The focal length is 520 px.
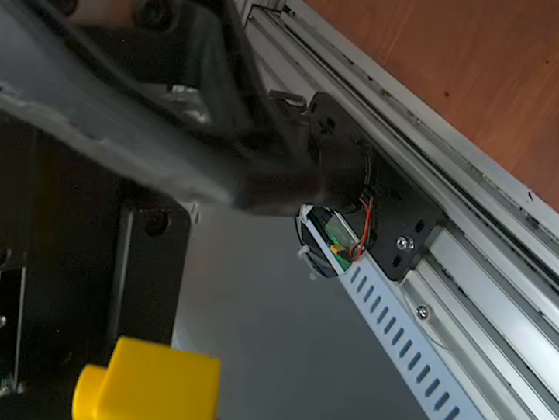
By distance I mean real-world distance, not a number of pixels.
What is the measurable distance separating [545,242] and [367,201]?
138 millimetres

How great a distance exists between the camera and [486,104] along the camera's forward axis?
0.414m

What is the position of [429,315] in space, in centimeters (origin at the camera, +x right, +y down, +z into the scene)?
(10.5, 7.1, 43.5)

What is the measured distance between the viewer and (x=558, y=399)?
366mm

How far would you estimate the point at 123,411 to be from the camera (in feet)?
0.293

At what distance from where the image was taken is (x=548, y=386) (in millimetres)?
370

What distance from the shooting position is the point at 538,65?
38.5 centimetres

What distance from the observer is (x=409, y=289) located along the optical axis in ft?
1.483

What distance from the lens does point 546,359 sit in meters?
0.371

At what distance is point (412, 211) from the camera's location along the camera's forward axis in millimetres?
445

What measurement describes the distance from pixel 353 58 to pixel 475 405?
296mm

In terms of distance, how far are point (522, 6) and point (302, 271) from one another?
0.292 meters

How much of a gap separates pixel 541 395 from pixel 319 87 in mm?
321

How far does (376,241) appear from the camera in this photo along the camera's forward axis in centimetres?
47.5

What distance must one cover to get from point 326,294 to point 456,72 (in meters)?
0.219

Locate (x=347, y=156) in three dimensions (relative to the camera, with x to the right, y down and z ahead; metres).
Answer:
(0.054, -0.046, 0.479)

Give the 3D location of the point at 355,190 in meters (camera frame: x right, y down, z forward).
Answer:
(0.060, -0.018, 0.481)
